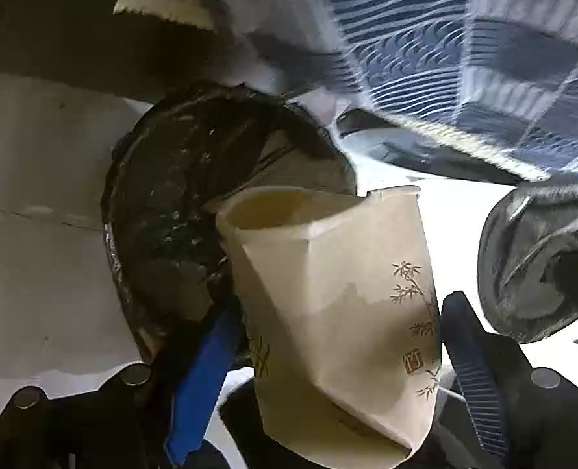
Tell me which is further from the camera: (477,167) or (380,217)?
(477,167)

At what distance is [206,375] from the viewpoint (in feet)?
0.306

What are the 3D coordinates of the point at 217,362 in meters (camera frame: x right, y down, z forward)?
(-0.019, 0.033, 0.100)

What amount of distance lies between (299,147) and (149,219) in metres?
0.169

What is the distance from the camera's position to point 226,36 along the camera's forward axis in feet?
0.798

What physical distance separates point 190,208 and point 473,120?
0.322 m

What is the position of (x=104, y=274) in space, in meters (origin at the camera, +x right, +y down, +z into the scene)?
(-0.393, 0.089, 0.785)

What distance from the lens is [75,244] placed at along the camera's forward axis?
750 millimetres

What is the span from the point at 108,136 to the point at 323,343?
795 mm

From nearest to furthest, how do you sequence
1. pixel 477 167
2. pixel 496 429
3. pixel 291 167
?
1. pixel 496 429
2. pixel 291 167
3. pixel 477 167

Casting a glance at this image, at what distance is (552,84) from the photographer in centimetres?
21.5

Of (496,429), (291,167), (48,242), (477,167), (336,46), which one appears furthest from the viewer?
(48,242)

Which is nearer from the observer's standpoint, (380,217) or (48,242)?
(380,217)

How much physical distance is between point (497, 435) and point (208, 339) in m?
0.070

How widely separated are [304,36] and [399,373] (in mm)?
172

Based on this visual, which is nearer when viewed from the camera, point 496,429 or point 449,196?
point 496,429

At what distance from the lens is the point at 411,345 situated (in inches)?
3.99

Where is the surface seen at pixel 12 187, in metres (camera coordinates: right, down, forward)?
(-0.568, -0.079, 0.672)

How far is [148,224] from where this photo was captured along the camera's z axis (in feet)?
1.270

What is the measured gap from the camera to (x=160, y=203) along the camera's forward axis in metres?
0.401

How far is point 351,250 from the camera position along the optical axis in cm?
8.5

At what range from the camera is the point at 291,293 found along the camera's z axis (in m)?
0.077

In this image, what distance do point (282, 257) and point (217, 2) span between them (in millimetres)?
185
